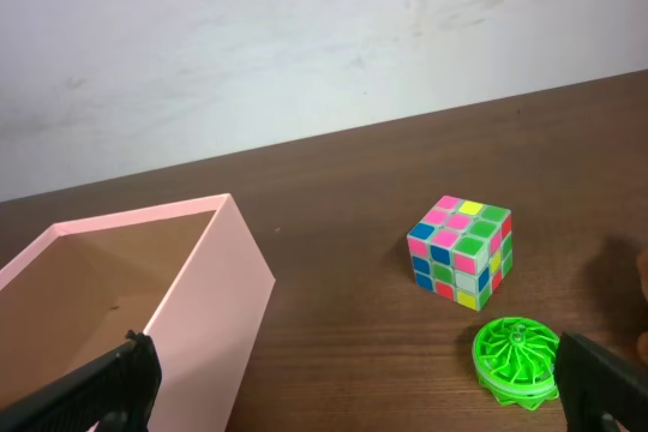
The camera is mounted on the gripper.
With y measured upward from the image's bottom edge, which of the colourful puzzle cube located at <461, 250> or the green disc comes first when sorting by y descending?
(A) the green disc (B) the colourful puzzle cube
(B) the colourful puzzle cube
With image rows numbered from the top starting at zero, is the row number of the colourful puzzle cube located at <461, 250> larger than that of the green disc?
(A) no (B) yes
(A) no
